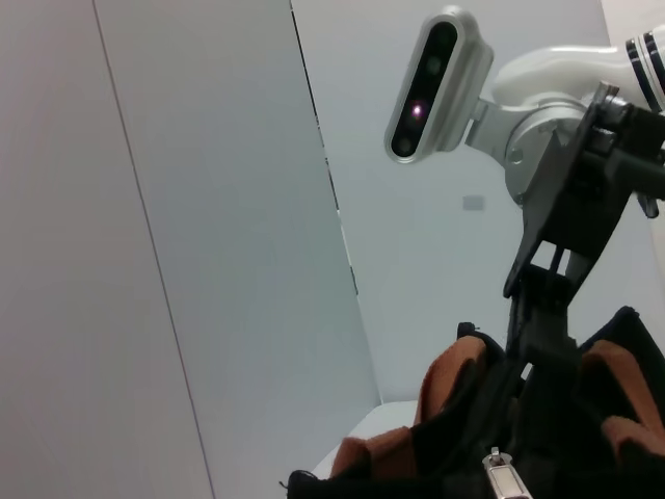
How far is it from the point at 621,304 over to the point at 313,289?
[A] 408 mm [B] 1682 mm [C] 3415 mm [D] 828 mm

A

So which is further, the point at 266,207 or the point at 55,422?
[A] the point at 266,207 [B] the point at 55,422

A

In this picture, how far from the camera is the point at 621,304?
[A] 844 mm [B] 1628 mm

A

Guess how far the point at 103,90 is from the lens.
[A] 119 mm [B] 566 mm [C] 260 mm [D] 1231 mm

B

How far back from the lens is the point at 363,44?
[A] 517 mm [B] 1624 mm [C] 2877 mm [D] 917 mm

D

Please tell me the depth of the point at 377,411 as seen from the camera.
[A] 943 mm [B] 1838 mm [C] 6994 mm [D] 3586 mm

A

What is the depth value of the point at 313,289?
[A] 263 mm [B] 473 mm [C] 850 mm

C

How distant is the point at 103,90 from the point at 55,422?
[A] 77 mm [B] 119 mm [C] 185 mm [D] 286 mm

D

